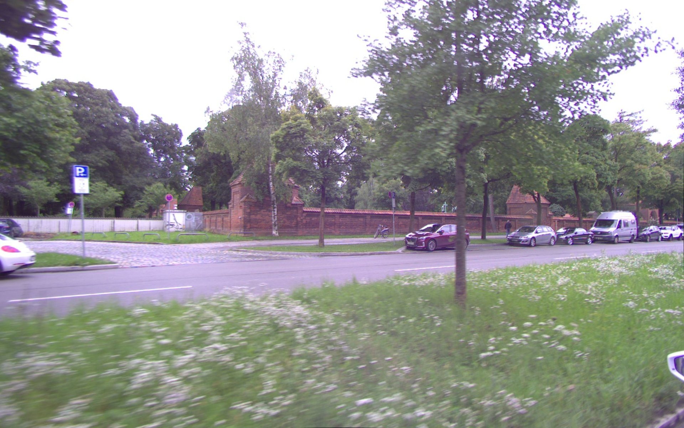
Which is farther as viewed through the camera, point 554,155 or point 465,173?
point 465,173

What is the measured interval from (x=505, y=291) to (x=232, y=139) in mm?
22510

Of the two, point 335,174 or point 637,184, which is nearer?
point 335,174

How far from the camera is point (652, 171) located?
43.3 metres

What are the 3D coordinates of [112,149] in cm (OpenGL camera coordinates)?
(-3297, 911, -4985)

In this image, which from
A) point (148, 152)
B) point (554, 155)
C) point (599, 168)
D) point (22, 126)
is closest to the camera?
point (554, 155)

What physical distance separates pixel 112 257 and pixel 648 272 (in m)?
17.7

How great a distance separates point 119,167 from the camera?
190ft

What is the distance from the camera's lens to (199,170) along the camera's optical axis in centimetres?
5628

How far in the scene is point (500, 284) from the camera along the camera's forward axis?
5.73 meters

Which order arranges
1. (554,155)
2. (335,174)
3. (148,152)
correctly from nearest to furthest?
(554,155), (335,174), (148,152)

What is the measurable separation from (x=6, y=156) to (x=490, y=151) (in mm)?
16259

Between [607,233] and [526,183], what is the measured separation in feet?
107

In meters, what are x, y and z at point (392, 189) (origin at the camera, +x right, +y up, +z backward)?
(5.67, 3.03, -41.44)

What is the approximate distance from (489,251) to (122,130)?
50066mm

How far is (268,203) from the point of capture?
26.2 metres

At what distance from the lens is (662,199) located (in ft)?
148

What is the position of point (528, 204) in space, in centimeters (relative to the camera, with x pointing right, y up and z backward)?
(2337, 147, -4447)

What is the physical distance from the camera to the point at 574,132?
5132mm

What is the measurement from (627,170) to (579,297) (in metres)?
40.7

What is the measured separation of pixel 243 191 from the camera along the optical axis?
2581 centimetres

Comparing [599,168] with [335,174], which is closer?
[335,174]

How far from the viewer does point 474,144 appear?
17.6 feet
